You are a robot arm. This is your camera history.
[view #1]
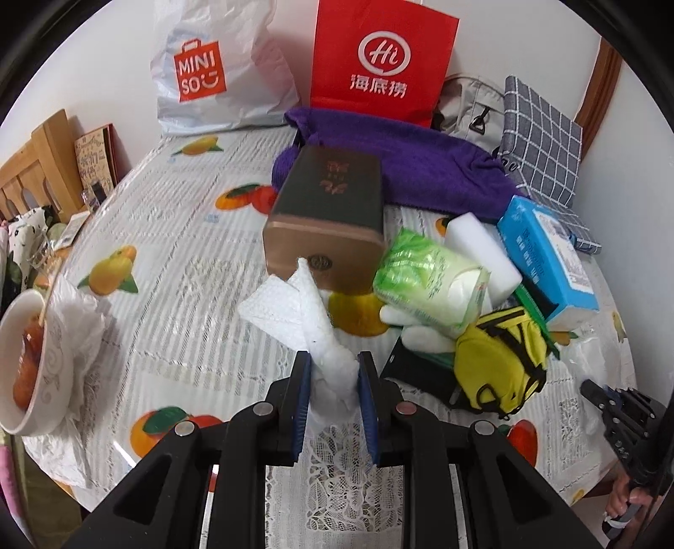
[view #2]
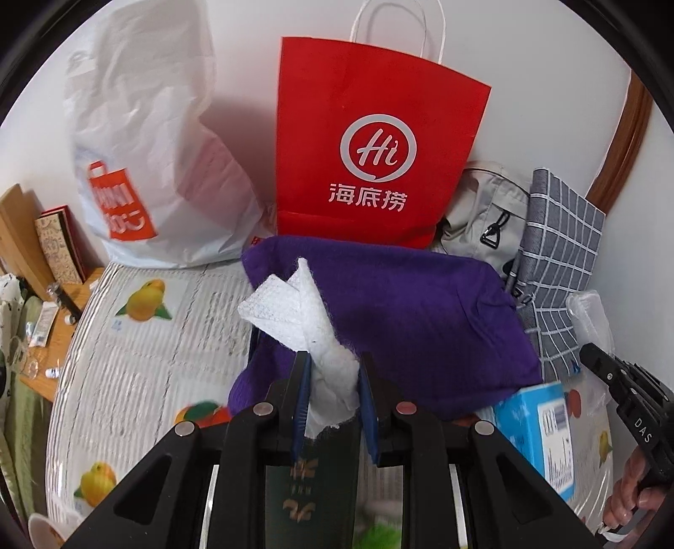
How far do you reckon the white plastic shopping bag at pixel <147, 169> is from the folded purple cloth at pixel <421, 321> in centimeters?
33.8 cm
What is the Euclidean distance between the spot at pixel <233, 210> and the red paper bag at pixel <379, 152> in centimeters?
18.0 cm
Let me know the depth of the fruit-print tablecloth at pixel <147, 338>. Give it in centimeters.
24.0 cm
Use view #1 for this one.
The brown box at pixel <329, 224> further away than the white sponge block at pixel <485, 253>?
No
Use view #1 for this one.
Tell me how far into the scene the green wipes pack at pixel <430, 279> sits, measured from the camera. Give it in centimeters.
17.1 cm
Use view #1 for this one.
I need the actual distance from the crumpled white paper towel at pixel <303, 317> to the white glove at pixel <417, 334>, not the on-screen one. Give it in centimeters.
7.8 cm
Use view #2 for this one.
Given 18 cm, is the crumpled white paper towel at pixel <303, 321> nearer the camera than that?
Yes
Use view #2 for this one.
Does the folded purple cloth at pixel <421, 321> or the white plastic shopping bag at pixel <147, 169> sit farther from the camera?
The folded purple cloth
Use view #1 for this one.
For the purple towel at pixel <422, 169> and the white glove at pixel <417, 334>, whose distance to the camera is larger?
The purple towel
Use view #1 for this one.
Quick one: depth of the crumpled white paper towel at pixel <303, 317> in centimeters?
13.4 cm
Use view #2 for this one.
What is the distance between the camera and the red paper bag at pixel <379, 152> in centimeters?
25.4 cm
